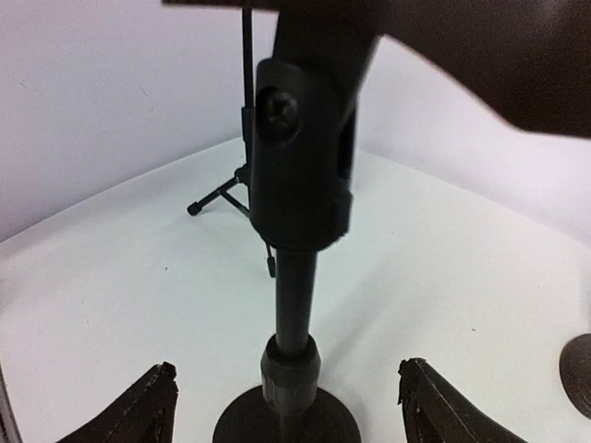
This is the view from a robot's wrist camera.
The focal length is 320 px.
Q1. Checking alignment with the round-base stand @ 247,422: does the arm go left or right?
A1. left

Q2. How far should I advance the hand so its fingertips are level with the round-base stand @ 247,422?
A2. roughly 5.6 cm

